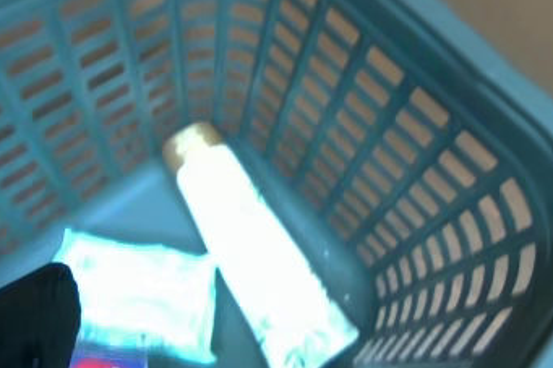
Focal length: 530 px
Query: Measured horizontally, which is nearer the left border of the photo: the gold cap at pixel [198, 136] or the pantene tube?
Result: the gold cap
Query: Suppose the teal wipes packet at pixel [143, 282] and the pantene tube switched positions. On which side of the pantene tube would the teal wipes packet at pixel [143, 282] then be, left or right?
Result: right
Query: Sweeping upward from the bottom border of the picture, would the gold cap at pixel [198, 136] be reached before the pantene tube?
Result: no
